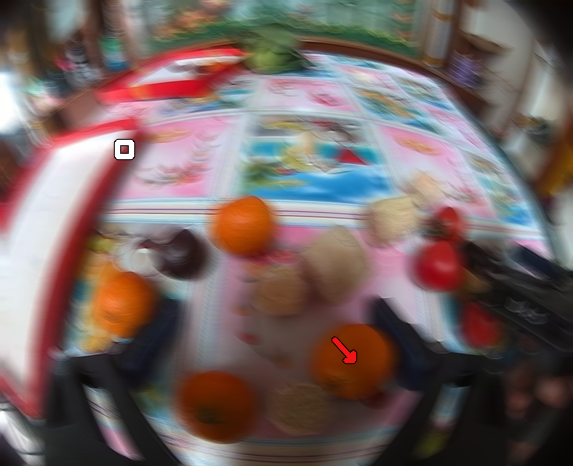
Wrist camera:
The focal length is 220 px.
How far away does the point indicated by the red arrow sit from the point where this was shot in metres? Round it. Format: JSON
{"estimate_m": 0.07}

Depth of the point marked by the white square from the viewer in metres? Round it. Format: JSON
{"estimate_m": 0.16}

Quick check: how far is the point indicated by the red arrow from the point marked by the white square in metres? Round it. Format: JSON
{"estimate_m": 0.23}

